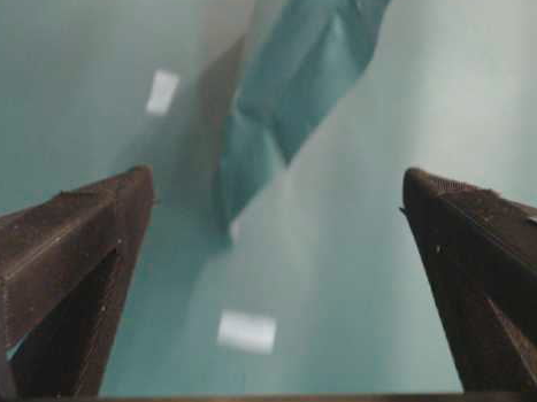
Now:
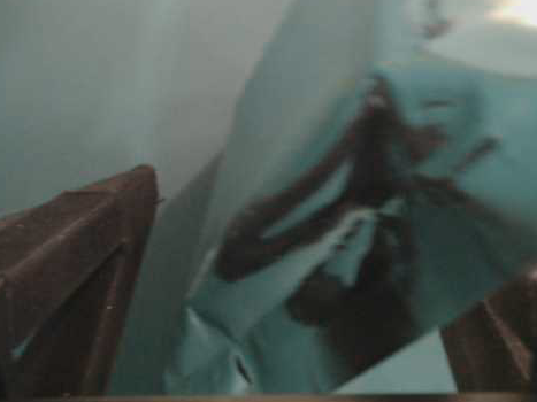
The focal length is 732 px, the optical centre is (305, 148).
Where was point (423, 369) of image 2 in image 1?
[353, 169]
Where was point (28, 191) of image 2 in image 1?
[119, 67]
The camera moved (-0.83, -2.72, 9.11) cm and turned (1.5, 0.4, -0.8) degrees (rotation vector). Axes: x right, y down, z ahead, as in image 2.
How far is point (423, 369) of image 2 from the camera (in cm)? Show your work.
Same point in image 1: (353, 169)
Lens distortion: small
Corrected for the turn = (353, 169) rotated by (-1.5, -0.4, 0.8) degrees = (347, 189)
Shift in y = 189 - 369 = -180 px
Pixels from centre = 189 - 148 = 41 px
Depth = (focal length × move down - pixels from centre × move ahead) / shift = (732 × (-2.72) - 41 × 9.11) / (-180) = (-1991.04 - 373.51) / (-180) = -2364.55 / (-180) = 13.1 cm
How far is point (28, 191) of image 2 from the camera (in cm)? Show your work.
Same point in image 1: (119, 67)
Lens distortion: small
Corrected for the turn = (119, 67) rotated by (-1.5, -0.4, 0.8) degrees = (115, 84)
Shift in y = 84 - 191 = -107 px
Pixels from centre = 84 - 148 = -64 px
Depth = (focal length × move down - pixels from centre × move ahead) / shift = (732 × (-2.72) - (-64) × 9.11) / (-107) = (-1991.04 - (-583.04)) / (-107) = -1408 / (-107) = 13.2 cm
